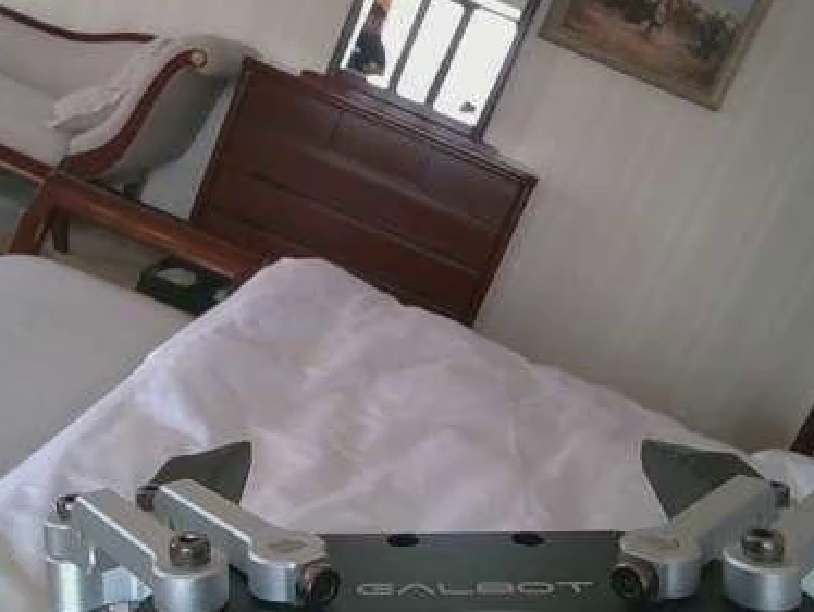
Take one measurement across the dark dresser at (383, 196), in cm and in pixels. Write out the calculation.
Physical span ≈ 111.2 cm
Edges: (221, 138), (508, 241)
Apparent span = sqrt((508 - 221)^2 + (241 - 138)^2) = 305 px
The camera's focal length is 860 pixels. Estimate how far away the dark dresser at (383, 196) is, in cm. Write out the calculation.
Distance from the camera = focal length * physical span / apparent span = 860 * 111.2 / 305 = 313.5 cm
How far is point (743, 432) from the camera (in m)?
3.701
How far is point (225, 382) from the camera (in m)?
1.010
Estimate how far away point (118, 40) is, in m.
3.471
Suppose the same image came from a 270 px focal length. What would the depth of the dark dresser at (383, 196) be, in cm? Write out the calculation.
Distance from the camera = focal length * physical span / apparent span = 270 * 111.2 / 305 = 98.4 cm
